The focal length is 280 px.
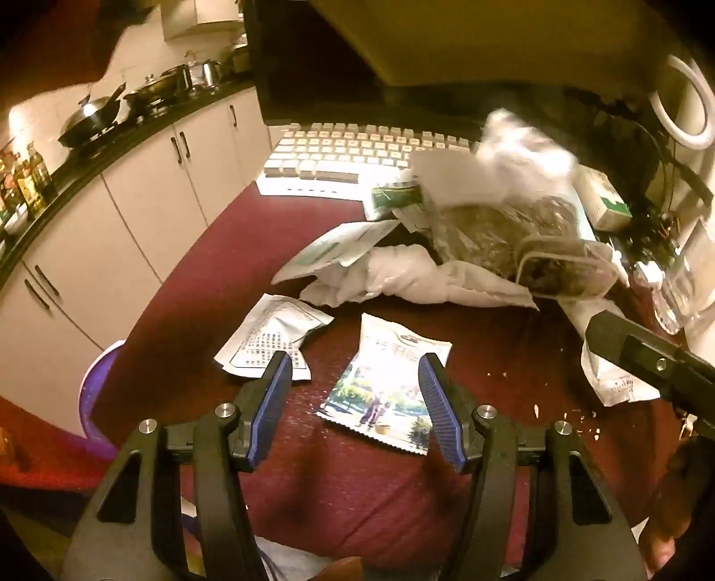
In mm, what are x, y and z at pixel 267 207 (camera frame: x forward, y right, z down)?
(270, -90, -90)

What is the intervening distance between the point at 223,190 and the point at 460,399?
155.0cm

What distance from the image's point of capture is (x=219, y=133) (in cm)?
111.9

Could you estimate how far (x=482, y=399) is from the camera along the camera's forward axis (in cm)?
13.7

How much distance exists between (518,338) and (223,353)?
0.624ft

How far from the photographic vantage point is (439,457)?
0.119 metres

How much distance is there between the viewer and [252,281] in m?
0.204

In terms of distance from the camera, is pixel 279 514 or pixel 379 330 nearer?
pixel 279 514

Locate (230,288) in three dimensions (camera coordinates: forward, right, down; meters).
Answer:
(0.201, -0.097, -0.003)

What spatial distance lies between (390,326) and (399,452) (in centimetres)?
7.6

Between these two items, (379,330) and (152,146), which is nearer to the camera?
(379,330)

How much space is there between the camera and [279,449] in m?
0.126

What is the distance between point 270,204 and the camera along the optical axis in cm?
27.4

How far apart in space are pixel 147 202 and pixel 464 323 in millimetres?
1207

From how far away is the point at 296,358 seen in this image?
155 millimetres

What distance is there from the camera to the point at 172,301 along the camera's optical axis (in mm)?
194

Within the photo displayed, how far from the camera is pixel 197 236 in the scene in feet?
3.963

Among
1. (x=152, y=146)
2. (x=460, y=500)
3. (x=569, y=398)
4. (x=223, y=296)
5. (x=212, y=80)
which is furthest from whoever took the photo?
(x=212, y=80)

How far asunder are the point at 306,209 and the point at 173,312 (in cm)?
15.8

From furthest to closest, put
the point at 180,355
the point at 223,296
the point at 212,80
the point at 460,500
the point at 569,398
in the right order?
the point at 212,80
the point at 223,296
the point at 180,355
the point at 569,398
the point at 460,500

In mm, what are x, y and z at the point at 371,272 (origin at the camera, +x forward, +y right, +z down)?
(165, 10, -12)

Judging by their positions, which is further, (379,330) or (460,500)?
(379,330)

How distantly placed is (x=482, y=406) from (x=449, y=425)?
0.012 m
